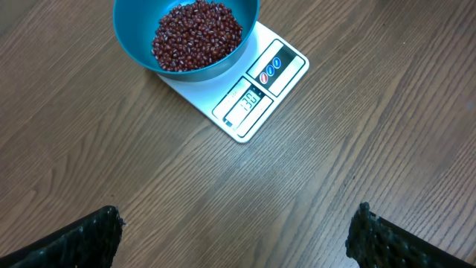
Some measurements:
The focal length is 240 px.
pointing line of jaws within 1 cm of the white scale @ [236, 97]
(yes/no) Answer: no
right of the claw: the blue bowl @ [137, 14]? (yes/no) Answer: no
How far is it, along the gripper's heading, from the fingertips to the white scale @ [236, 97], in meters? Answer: 0.245
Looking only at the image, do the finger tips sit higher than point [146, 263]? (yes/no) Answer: yes
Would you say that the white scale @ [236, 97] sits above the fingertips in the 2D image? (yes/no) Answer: yes
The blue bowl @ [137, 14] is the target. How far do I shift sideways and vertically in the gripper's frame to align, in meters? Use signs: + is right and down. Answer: [-0.127, -0.075]
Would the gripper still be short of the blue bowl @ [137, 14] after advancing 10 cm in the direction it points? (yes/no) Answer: yes
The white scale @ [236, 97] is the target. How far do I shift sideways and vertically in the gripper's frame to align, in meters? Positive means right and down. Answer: [-0.003, 0.027]
